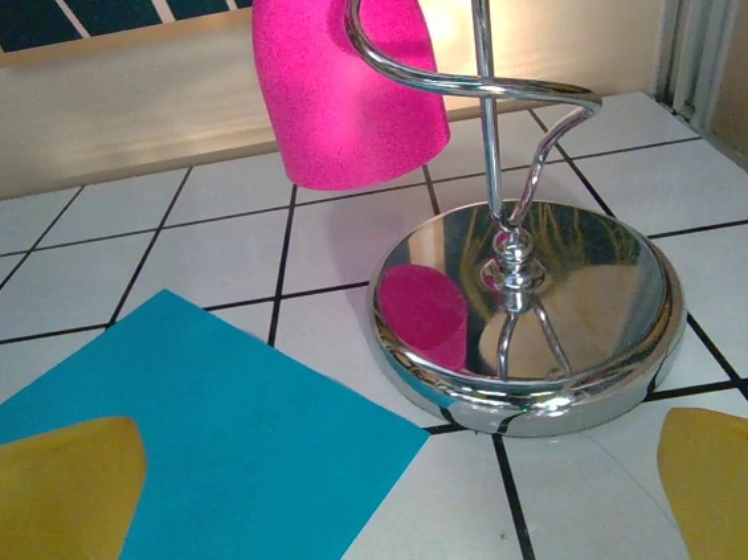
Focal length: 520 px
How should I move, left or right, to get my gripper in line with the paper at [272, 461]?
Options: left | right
left
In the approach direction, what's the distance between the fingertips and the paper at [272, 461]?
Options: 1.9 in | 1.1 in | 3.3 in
3.3 in
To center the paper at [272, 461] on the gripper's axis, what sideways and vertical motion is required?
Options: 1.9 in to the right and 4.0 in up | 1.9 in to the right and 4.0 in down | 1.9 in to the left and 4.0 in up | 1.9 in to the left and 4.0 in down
1.9 in to the left and 4.0 in down
